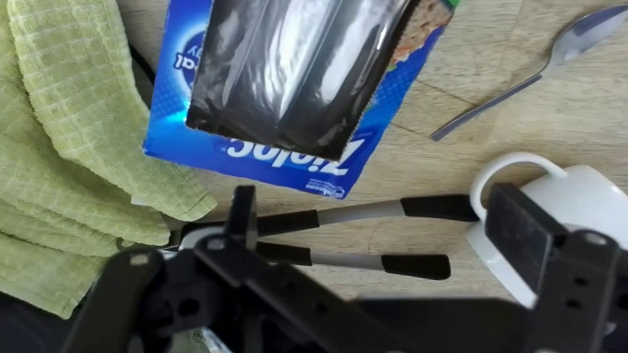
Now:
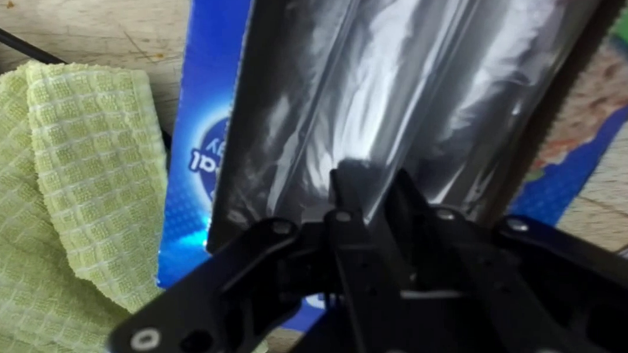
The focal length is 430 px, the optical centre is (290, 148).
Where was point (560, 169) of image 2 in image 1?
[405, 64]
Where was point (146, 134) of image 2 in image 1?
[115, 41]
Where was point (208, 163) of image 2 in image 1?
[188, 63]
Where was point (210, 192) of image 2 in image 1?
[190, 83]
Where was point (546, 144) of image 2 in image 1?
[397, 49]
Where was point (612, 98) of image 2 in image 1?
[432, 22]
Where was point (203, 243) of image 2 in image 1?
[183, 119]
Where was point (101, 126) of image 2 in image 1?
[76, 34]
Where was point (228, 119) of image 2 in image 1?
[204, 32]
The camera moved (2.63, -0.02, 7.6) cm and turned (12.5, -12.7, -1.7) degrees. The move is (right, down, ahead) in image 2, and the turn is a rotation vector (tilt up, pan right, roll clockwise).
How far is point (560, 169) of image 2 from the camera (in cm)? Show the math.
Same point in image 1: (405, 64)
Lens distortion: small
With the camera's turn undone = (405, 64) rotated by (-12.5, 12.7, 1.7) degrees = (514, 161)
Disparity in x = 514 - 560 = -46 px
Pixels from centre = 514 - 290 = 224 px
Depth = (focal length * move right - pixels from centre * move ahead) / disparity = (430 * 2.63 - 224 * 7.6) / (-46) = (1130.9 - 1702.4) / (-46) = -571.5 / (-46) = 12.4 cm
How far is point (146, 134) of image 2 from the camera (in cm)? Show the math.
Same point in image 1: (115, 41)
Lens distortion: small
With the camera's turn undone = (115, 41) rotated by (-12.5, 12.7, 1.7) degrees = (224, 137)
Disparity in x = 224 - 146 = 78 px
Pixels from centre = 224 - 290 = -66 px
Depth = (focal length * move right - pixels from centre * move ahead) / disparity = (430 * 2.63 - (-66) * 7.6) / 78 = (1130.9 - (-501.6)) / 78 = 1632.5 / 78 = 20.9 cm
